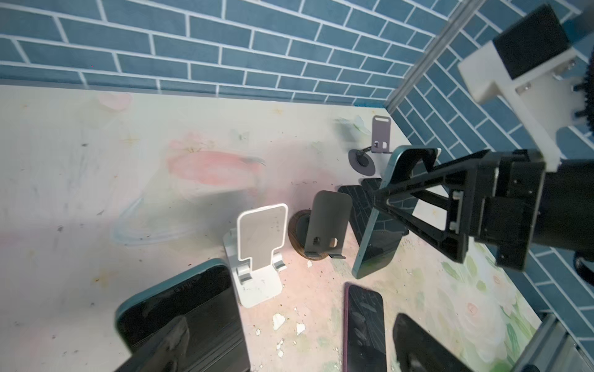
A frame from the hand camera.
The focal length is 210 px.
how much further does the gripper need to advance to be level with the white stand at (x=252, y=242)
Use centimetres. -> 14.0 cm
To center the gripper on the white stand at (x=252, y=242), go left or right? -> left
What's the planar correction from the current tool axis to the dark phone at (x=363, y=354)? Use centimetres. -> right by 11.1 cm, down by 24.7 cm
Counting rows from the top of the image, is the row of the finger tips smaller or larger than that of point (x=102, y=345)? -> smaller
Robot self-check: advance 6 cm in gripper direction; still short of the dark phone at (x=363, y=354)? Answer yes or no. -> yes
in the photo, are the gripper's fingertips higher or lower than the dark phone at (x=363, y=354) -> higher
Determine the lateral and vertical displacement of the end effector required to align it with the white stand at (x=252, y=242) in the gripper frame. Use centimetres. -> left by 4.5 cm, down by 6.9 cm
